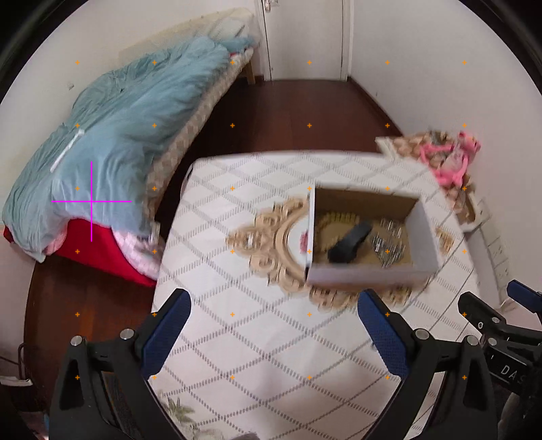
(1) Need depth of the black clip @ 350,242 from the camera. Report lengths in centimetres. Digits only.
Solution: 25.9
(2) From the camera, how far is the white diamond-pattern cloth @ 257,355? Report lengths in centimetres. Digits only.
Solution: 23.8
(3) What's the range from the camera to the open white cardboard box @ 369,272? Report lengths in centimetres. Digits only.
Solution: 22.3
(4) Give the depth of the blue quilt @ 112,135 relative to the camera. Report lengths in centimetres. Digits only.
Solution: 31.4
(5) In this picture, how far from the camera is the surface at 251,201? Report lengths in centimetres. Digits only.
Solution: 37.4
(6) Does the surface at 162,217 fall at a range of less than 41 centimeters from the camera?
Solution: no
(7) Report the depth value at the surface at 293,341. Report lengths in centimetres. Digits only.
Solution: 24.6
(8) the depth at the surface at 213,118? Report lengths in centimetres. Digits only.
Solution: 146.9
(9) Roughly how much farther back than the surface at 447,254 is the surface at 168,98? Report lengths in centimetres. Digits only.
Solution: 20.8
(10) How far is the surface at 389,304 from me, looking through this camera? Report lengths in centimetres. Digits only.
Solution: 25.6
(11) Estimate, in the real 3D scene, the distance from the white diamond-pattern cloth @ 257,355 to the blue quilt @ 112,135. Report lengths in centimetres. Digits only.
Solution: 49.9
